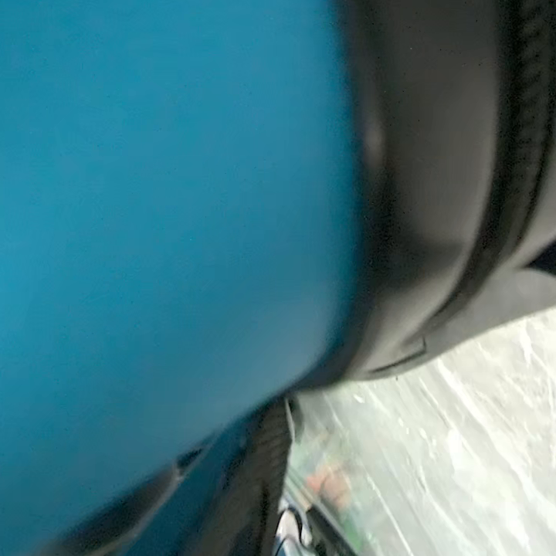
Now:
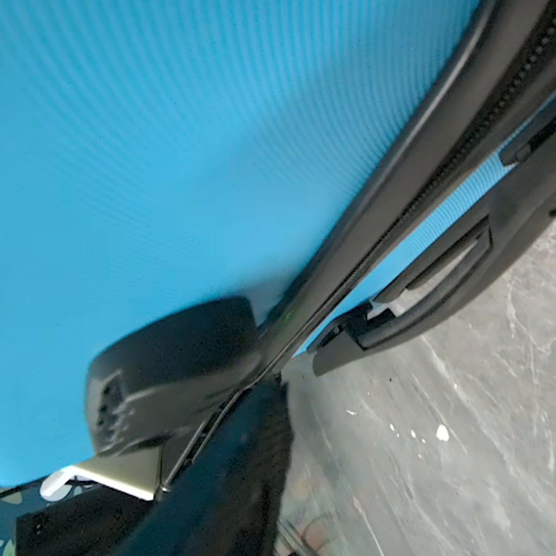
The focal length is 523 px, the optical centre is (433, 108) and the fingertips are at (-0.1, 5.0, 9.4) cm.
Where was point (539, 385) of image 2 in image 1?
out of view
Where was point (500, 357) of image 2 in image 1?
[513, 383]
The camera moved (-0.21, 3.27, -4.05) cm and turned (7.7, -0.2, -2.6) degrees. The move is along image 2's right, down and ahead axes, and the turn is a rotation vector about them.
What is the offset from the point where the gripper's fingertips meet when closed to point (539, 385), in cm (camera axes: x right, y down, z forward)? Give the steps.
Same point in image 1: out of view, so can't triangulate
Depth ~ 23.7 cm
Right of the camera ~ 4.8 cm
Down from the camera ~ 11.8 cm
From the fingertips = (right, down, depth) - fingertips = (4.8, 11.8, 23.7) - (-0.1, 5.0, 9.4) = (4.9, 6.8, 14.3) cm
Between the fingers? no
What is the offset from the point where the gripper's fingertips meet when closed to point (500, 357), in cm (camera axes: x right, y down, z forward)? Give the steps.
Same point in image 1: (513, 383)
Lens distortion: small
With the camera's turn undone = (513, 383) rotated by (-7.7, 0.2, 2.6) degrees = (507, 484)
Disparity in y = 484 - 357 = 127 px
Pixels from centre = 484 - 108 = 376 px
Depth = (focal length * move down - pixels from centre * move ahead) / disparity = (523 * 3.27 - 376 * (-4.05)) / 127 = (1710.21 - (-1522.8)) / 127 = 3233.01 / 127 = 25.5 cm
Right of the camera ~ 3.2 cm
Down from the camera ~ 11.4 cm
From the fingertips = (right, down, depth) - fingertips = (3.2, 11.4, 25.5) - (-0.1, 5.0, 9.4) = (3.3, 6.4, 16.1) cm
Between the fingers? no
